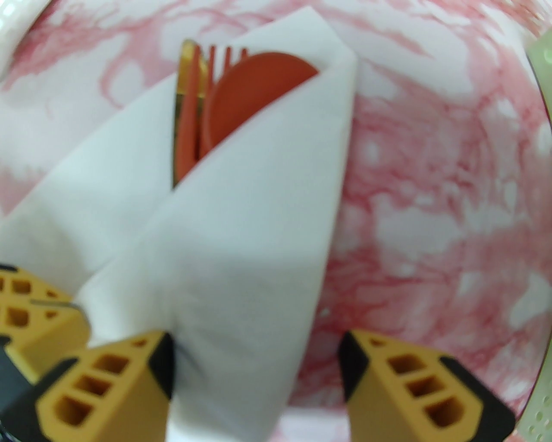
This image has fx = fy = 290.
From this vantage point, how far off is pixel (44, 245)?
(A) 0.051 m
(B) 0.198 m
(C) 0.101 m
(D) 0.389 m
C
What depth does the camera see pixel (396, 283) at?
(A) 0.092 m
(B) 0.043 m
A
How far apart, point to point, are pixel (216, 75) and pixel (200, 23)?
(A) 0.045 m
(B) 0.030 m
(C) 0.070 m
B
how far away is pixel (200, 23) from the camera in this shot
(A) 0.046 m
(B) 0.099 m
(C) 0.021 m
B
Camera distance of pixel (445, 310)?
(A) 0.046 m
(B) 0.090 m
B
